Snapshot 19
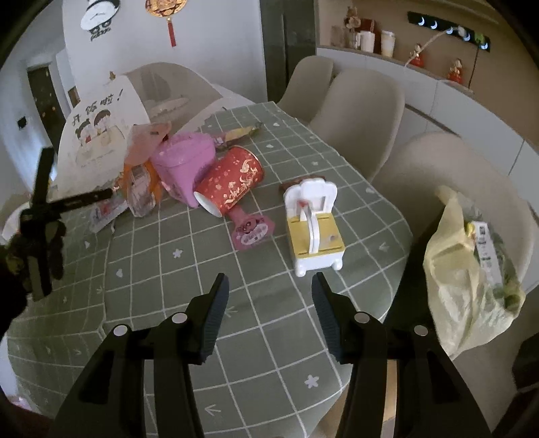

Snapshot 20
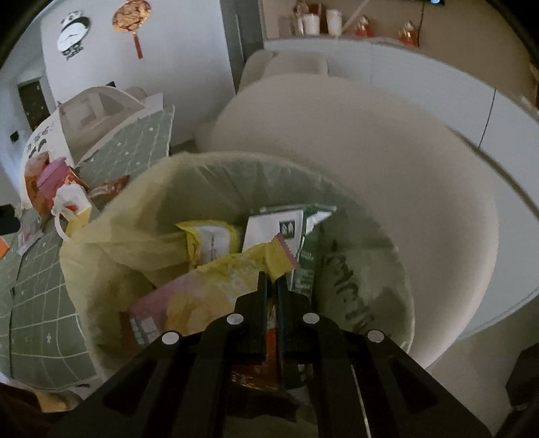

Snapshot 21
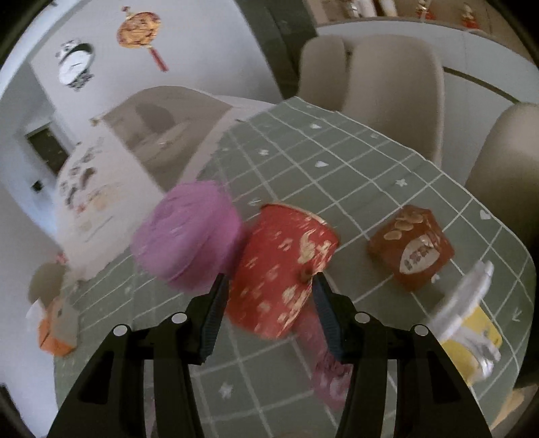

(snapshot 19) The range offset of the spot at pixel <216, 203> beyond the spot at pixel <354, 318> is 17.5 centimeters.
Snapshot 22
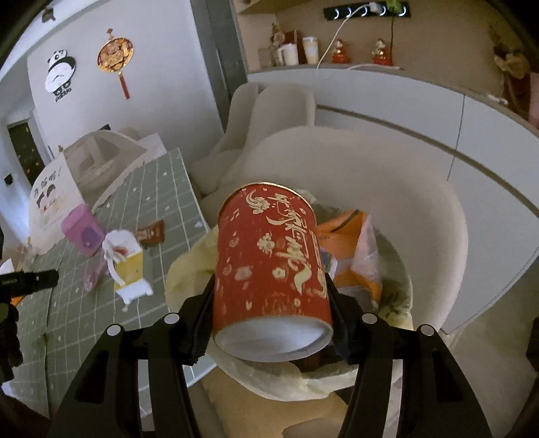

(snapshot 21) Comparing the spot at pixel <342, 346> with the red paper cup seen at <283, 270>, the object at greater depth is the red paper cup seen at <283, 270>.
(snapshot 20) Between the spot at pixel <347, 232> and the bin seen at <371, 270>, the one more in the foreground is the bin seen at <371, 270>.
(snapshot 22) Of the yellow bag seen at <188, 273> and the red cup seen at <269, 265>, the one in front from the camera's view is the red cup.
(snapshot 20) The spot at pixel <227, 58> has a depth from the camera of 155.7 centimeters.
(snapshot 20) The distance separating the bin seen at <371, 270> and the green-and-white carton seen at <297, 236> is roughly 5.7 centimeters.
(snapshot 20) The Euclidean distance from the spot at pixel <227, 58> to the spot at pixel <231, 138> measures 209.2 centimeters.
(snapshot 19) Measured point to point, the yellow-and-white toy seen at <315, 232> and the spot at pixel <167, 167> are 19.6 centimeters apart.
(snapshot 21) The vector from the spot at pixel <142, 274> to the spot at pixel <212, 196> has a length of 21.7 centimeters.
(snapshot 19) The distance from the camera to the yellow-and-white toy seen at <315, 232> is 19.4 centimeters.
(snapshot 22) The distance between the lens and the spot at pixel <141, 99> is 145.8 centimeters.
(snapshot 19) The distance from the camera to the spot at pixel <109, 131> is 35.8 centimeters.
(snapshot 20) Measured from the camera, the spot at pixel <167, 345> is 5.9 centimeters away.
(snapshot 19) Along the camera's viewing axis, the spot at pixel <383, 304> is 19.3 centimeters out.
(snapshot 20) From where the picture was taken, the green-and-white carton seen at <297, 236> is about 14.8 centimeters away.
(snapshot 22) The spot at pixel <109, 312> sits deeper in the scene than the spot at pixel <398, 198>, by 3.0 centimeters.
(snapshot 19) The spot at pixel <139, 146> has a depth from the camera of 21.9 centimeters.
